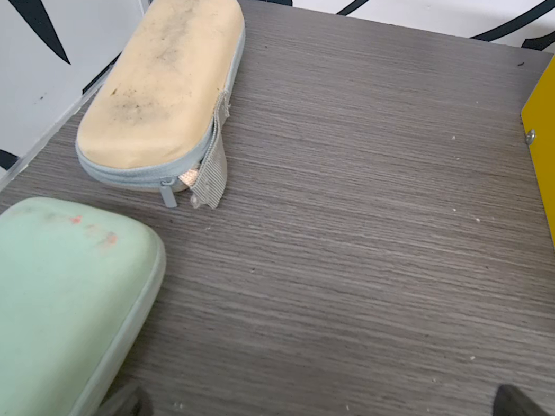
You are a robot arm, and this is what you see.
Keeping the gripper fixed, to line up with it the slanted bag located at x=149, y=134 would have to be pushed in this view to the right.
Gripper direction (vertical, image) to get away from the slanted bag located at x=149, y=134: down.
